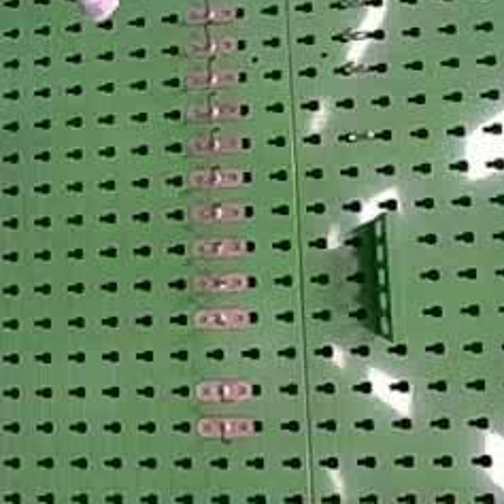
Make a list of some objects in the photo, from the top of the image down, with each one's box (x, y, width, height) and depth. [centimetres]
1. pink plastic object: [196, 381, 57, 23]; 63.7 cm
2. pink plastic object: [198, 417, 59, 23]; 63.3 cm

